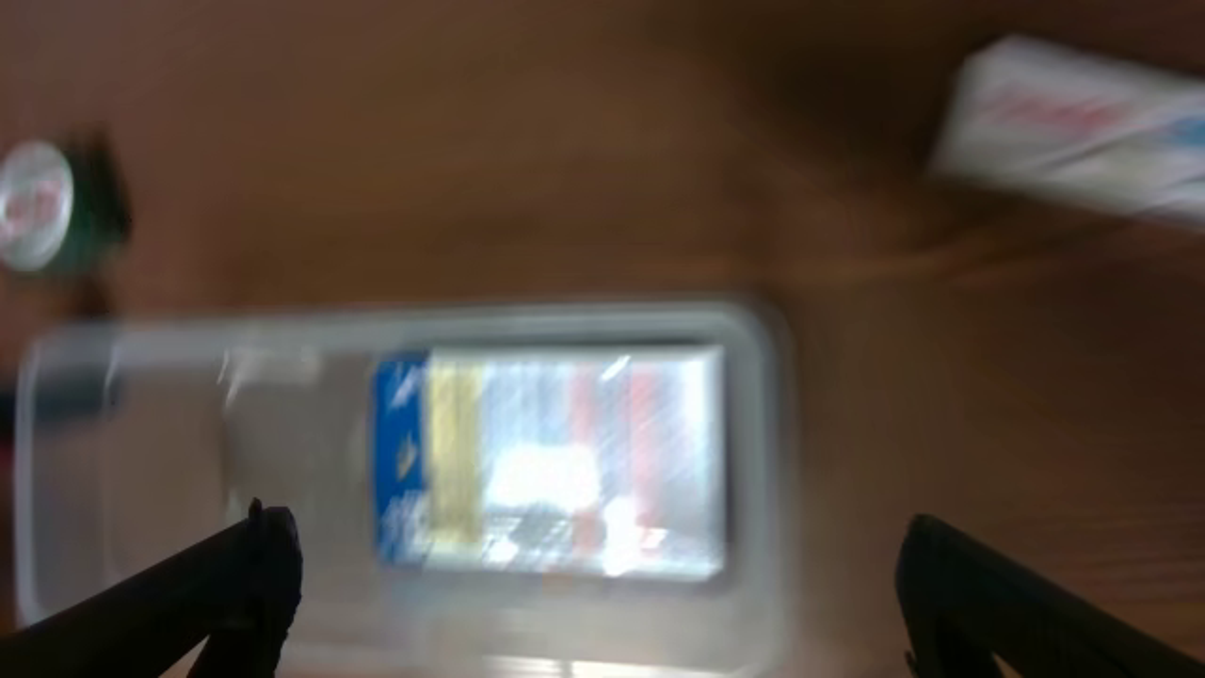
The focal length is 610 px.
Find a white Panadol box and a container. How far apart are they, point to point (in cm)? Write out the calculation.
White Panadol box: at (1083, 123), depth: about 25.5 cm
Container: at (771, 443), depth: about 30.3 cm
Offset across the image: about 18.6 cm
Depth offset = 30.3 - 25.5 = 4.8 cm
Total distance = sqrt(offset across the image^2 + depth offset^2) = sqrt(18.6^2 + 4.8^2) = 19.2 cm
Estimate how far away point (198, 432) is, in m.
0.36
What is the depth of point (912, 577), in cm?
9.1
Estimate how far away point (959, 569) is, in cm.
7.9
